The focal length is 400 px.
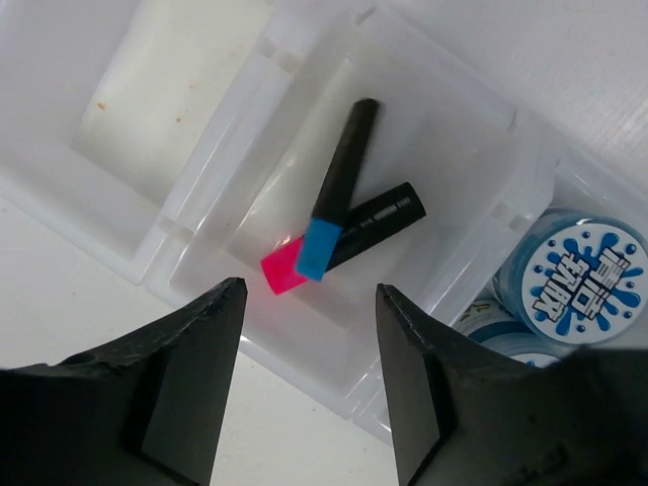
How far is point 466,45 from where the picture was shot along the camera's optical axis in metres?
0.229

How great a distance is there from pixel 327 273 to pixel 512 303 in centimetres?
11.4

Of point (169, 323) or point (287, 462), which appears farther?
point (287, 462)

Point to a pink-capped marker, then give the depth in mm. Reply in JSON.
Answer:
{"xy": [377, 218], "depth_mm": 236}

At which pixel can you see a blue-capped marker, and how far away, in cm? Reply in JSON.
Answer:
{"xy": [339, 192], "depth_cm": 22.4}

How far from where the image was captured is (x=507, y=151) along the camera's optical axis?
0.631 feet

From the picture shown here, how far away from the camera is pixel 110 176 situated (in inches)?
10.10

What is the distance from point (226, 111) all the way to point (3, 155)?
0.386ft

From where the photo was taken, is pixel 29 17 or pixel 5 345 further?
pixel 5 345

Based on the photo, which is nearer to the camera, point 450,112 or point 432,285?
point 432,285

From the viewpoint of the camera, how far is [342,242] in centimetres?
23.9

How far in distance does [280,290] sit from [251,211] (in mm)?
54

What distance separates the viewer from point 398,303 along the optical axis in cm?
11.8

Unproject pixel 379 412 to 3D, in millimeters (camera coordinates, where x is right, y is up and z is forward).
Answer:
(27, -82, 195)

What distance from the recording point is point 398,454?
104 millimetres

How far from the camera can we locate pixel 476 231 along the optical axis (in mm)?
174

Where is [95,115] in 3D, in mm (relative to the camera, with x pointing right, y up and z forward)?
(-145, 83, 249)

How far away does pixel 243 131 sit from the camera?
17.3 centimetres

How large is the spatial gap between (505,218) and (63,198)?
20.9 centimetres
